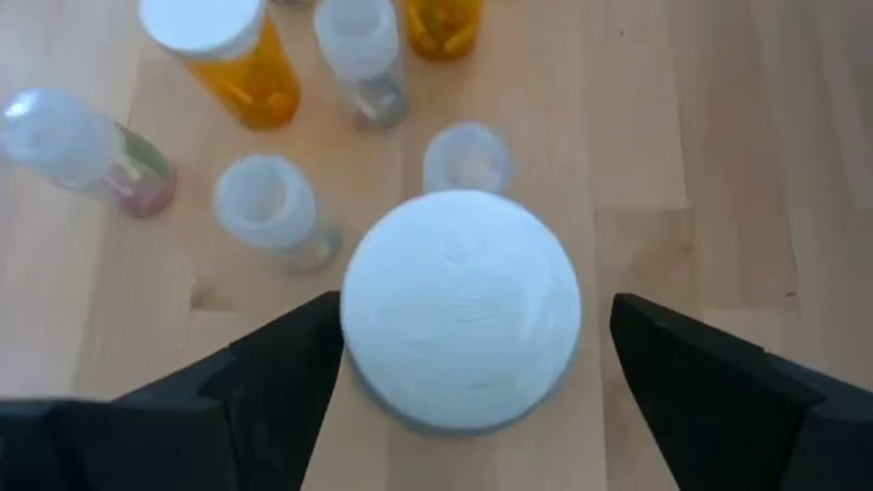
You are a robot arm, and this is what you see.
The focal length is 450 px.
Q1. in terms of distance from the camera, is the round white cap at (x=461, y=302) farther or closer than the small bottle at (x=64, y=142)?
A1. Closer.

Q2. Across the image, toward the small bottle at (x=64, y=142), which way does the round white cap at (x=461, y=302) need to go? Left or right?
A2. Left.

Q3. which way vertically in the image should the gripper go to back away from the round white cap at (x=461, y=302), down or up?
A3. Down.

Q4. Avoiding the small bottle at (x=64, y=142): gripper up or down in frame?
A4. Down.

